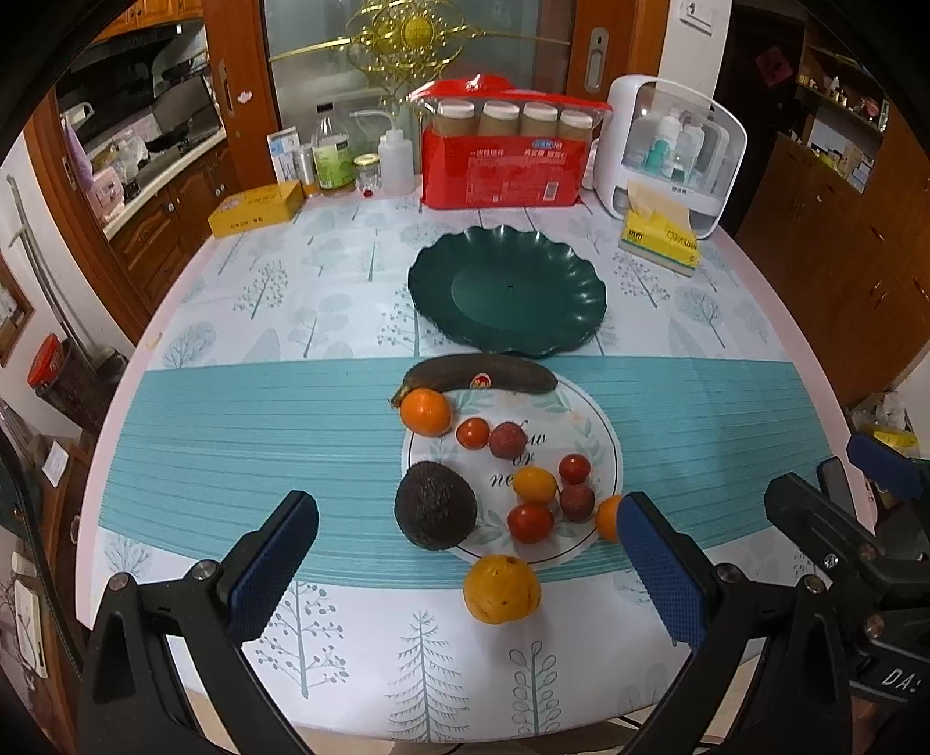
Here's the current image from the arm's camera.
The estimated width of the fruit seen at (532, 485) is 4cm.
In this image, the depth of the green plate seen at (506, 291) is roughly 43cm.
The desk seen at (233, 442) lies at roughly 31cm from the camera.
Looking through the camera, the fruit seen at (532, 485) is about 27cm away.
